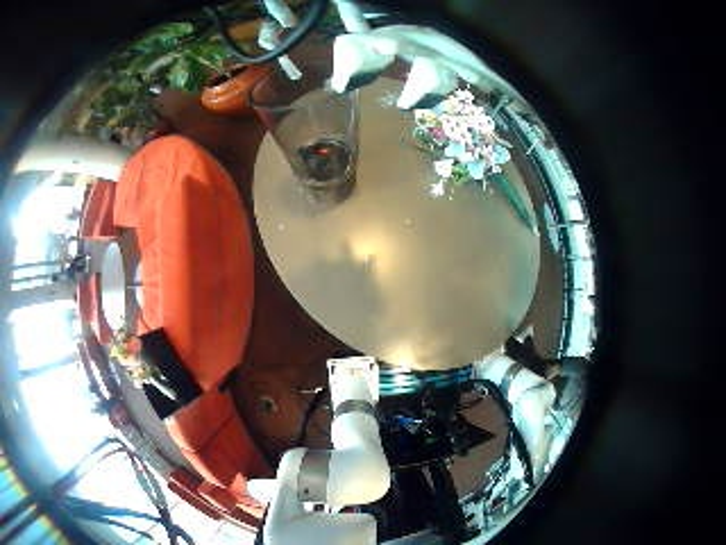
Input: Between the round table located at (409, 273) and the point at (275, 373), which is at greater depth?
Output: The point at (275, 373) is further away.
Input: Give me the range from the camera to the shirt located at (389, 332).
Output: This photo doesn't show any shirt.
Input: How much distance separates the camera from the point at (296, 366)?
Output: I'd say 46.9 inches.
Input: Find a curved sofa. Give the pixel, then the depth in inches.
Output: (182, 250), 23.5 inches
